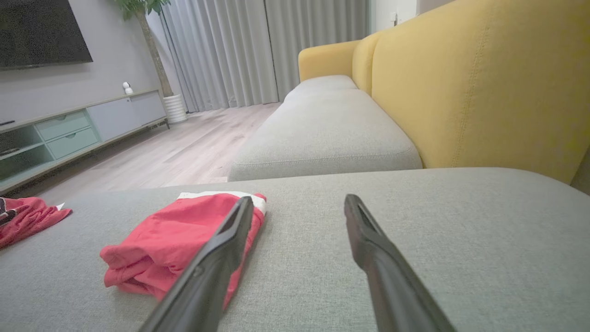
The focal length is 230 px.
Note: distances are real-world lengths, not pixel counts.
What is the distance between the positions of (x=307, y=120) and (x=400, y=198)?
592mm

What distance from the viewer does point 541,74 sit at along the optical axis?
38.6cm

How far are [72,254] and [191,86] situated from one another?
4.057 meters

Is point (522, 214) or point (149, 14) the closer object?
point (522, 214)

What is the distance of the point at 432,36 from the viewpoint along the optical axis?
1.885 ft

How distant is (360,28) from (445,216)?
3.644 metres

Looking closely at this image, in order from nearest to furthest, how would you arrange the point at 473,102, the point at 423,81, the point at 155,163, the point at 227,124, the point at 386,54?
the point at 473,102
the point at 423,81
the point at 386,54
the point at 155,163
the point at 227,124

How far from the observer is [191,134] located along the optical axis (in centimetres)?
250.5

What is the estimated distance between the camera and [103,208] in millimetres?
443

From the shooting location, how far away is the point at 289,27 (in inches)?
126.11

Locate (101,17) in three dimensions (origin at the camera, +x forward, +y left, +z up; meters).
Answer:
(2.410, 2.170, 1.873)

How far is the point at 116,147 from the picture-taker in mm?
2473

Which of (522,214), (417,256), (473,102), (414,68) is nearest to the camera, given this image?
(417,256)

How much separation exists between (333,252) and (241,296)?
106mm

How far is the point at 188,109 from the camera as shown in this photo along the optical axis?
3.908 meters

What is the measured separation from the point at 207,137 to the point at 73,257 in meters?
2.157

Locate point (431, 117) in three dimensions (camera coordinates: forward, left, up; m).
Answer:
(0.581, -0.351, 0.173)

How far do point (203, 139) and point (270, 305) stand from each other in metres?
2.300

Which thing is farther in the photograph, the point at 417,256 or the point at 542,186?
the point at 542,186

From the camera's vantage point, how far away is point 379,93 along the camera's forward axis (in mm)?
1195

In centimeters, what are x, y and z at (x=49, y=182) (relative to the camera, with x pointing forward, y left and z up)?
(177.8, 202.2, 1.2)

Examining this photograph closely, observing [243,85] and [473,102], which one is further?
[243,85]

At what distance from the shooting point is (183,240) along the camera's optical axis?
0.762 feet
